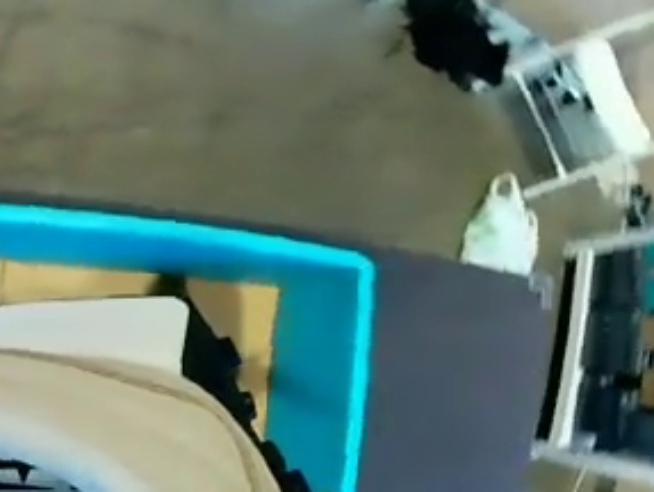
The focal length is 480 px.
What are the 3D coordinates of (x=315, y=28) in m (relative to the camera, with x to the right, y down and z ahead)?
(-0.021, -0.662, 1.351)

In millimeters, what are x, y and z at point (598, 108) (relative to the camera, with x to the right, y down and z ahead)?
(847, -459, 1294)

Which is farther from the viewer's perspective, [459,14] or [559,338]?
[559,338]

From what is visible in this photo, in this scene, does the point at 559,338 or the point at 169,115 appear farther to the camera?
the point at 559,338

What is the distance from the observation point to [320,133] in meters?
1.288

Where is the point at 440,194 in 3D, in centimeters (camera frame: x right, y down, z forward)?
(34.6, -16.1, 143.2)

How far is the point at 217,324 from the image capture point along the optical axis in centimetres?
34.7

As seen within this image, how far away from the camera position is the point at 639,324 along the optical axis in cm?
129.5

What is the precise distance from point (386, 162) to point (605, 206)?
3.952ft

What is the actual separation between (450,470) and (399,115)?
1170 millimetres

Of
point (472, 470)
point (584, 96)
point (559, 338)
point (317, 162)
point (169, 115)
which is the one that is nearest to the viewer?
point (472, 470)

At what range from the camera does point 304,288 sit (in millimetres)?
322

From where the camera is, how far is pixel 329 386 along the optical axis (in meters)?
0.266

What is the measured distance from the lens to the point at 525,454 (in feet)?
1.564

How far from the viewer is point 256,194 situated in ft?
3.882

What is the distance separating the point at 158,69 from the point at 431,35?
88.9cm

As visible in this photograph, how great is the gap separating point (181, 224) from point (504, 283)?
14.98 inches

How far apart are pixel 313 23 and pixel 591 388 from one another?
57.68 inches

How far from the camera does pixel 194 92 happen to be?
1159 millimetres

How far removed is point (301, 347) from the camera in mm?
309

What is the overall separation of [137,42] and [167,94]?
0.603 ft

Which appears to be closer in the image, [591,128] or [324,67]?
[324,67]

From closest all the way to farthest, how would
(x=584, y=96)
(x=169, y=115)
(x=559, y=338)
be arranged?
1. (x=169, y=115)
2. (x=559, y=338)
3. (x=584, y=96)
